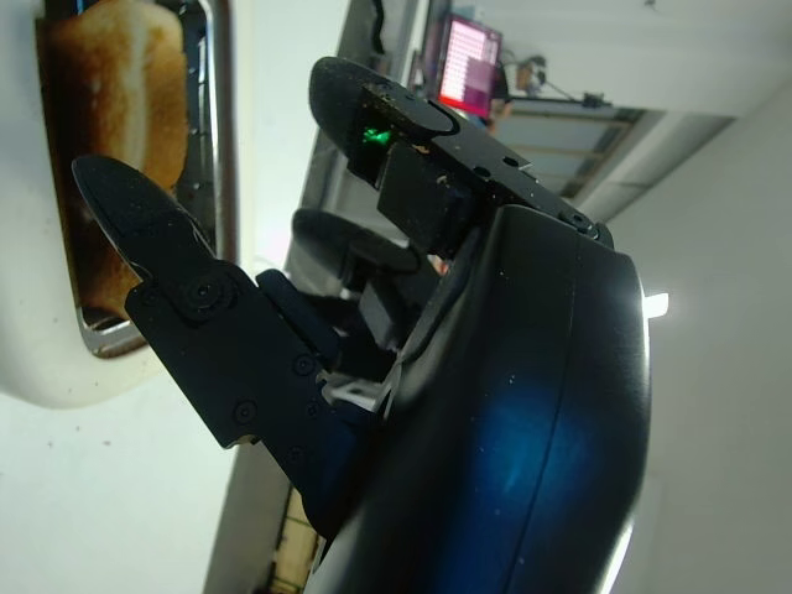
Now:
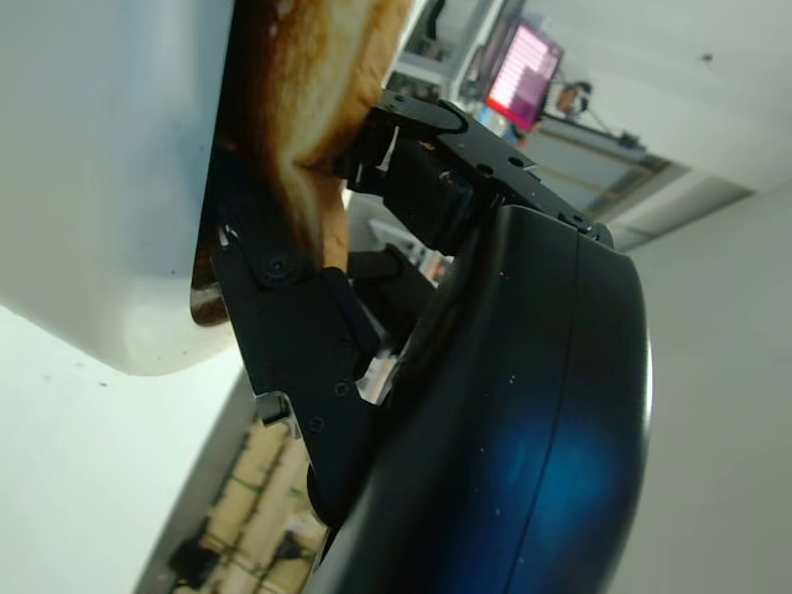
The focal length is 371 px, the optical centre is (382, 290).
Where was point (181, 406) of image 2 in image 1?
[186, 453]
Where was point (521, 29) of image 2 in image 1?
[455, 23]
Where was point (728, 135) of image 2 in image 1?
[692, 69]
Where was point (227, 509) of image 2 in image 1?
[290, 550]
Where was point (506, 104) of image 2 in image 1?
[459, 97]
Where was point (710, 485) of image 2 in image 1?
[767, 420]
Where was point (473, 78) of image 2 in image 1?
[418, 81]
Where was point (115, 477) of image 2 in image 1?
[135, 531]
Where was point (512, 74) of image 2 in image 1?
[458, 68]
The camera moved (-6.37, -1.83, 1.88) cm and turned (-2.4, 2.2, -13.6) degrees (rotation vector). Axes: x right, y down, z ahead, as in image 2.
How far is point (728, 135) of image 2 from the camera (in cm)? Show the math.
Match in image 1: (692, 69)
Lens distortion: too large to triangulate
Depth by eye: about 306.3 cm
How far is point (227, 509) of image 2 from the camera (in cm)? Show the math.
Match in image 1: (290, 550)
Lens distortion: small
Corrected for the turn = (290, 550) rotated by (2.4, -2.2, 13.6) degrees = (221, 501)
Disparity in y = 501 - 509 = -8 px, too small to triangulate
Depth by eye: about 257.1 cm
